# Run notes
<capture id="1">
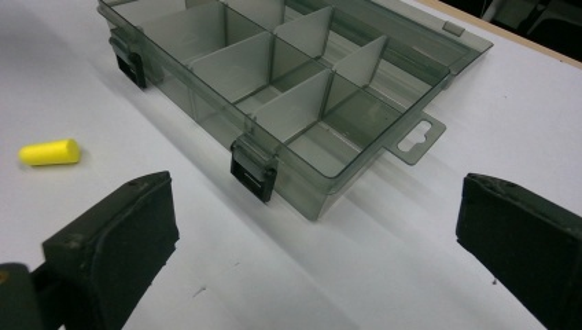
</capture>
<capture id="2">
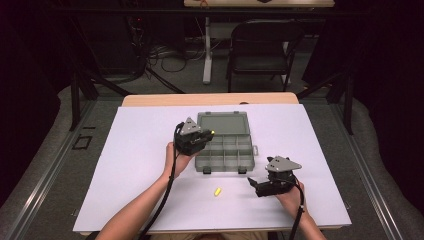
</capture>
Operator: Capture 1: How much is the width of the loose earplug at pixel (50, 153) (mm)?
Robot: 13 millimetres
